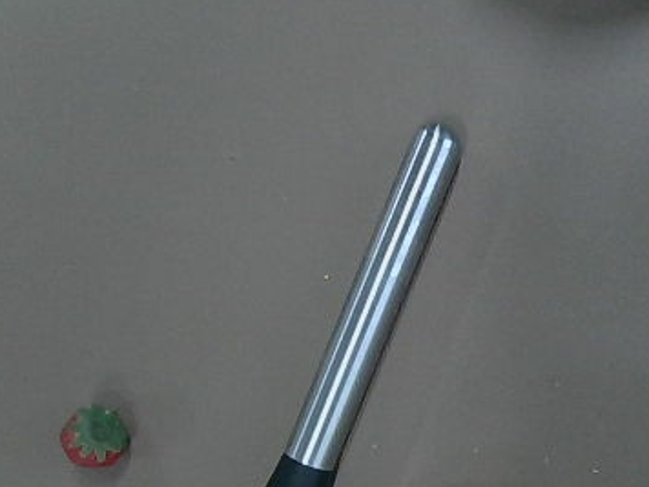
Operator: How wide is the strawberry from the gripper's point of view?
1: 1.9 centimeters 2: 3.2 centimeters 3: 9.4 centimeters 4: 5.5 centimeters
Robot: 2
